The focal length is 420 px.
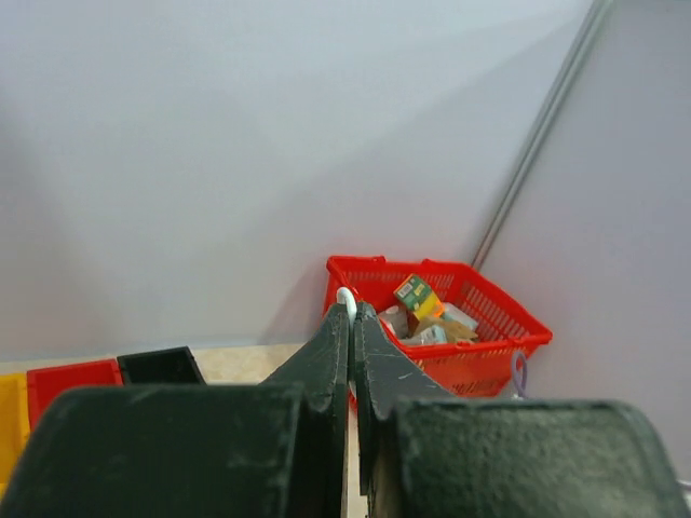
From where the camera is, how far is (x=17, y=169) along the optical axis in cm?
60.5

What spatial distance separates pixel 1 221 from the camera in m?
0.63

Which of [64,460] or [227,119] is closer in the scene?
[64,460]

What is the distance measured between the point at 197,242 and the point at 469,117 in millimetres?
634

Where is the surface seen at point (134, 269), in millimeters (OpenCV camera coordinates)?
(-393, 17, 759)

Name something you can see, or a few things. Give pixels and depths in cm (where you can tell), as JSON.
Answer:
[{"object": "white nub", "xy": [346, 295]}, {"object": "basket", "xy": [486, 324], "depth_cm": 107.1}, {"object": "black tray", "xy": [162, 367], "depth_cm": 75.4}]

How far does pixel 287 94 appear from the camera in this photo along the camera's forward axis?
2.380 ft

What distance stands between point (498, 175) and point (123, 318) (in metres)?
0.91

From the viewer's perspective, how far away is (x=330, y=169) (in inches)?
33.10

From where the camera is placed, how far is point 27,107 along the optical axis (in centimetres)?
57.4

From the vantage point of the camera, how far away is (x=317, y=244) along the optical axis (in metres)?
0.92

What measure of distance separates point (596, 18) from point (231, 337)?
108.5cm

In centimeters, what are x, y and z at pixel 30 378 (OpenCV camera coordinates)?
(-47.6, 17.6, 62.0)

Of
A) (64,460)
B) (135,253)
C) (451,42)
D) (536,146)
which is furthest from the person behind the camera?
(536,146)

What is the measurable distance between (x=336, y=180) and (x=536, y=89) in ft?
1.76

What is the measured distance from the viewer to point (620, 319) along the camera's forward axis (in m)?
0.86

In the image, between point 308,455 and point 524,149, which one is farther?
point 524,149

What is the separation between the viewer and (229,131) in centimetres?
71.3
